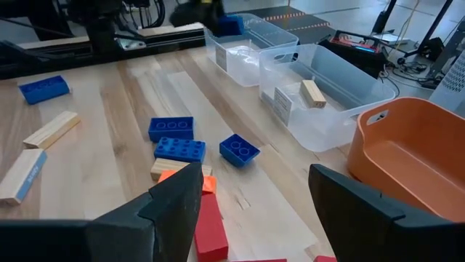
axial distance tip to the tan blocks at (49, 129) (centimetres): 22.7
depth to the blue blocks at (174, 142) (centimetres): 33.4
the tan blocks at (49, 129) sideways distance from gripper (centimetres; count right as positive): -28.6
